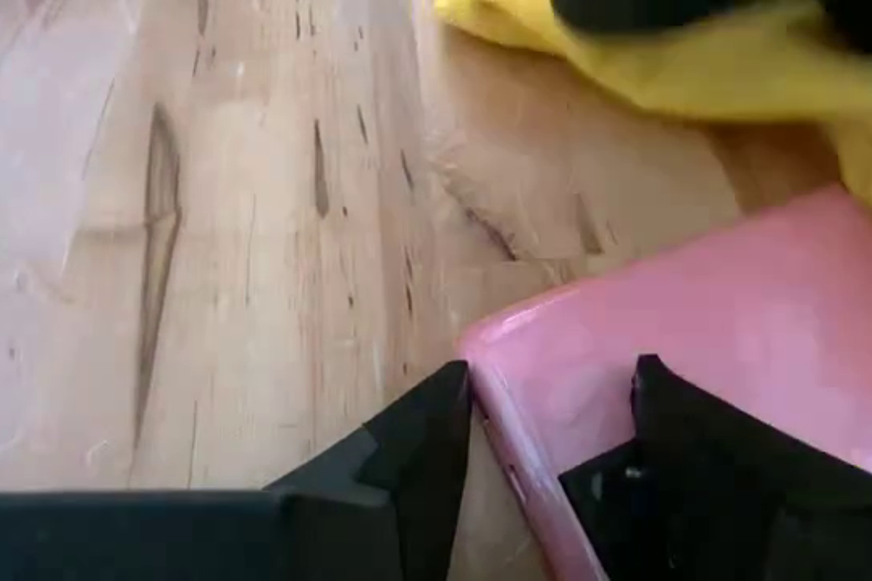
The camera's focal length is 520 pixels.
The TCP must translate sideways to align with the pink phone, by 5.7 centimeters right.
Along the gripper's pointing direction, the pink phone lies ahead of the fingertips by 1.2 centimeters.
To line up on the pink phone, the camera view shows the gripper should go up.
